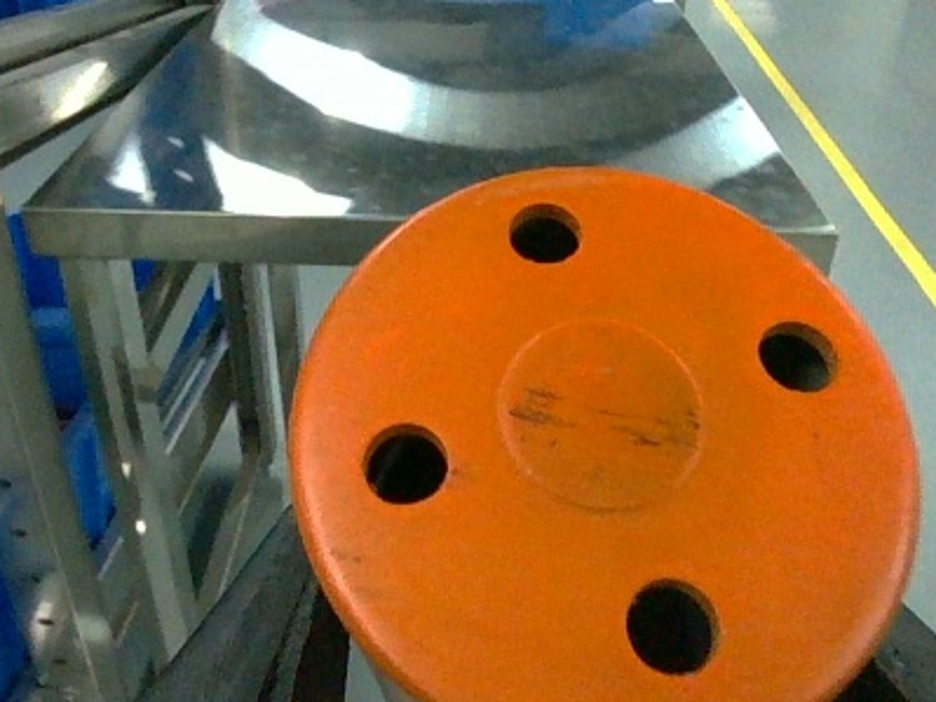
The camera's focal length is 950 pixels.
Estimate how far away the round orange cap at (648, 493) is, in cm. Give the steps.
True size ~ 4.4 cm
Endpoints: (319, 328), (892, 615)
Size in pixels = sqrt((892 - 319)**2 + (615 - 328)**2) = 641 px
Distance from the camera = focal length * true size / size in pixels = 950 * 4.4 / 641 = 6.5 cm
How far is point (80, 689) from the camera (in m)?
0.781
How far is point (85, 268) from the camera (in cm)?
64.2
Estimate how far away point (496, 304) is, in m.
0.067
